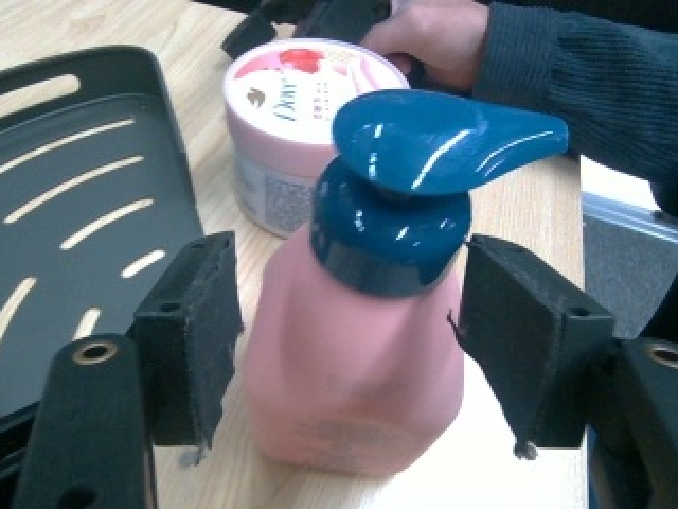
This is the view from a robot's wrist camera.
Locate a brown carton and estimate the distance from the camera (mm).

I can't spot any brown carton.

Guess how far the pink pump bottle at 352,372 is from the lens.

approximately 131mm

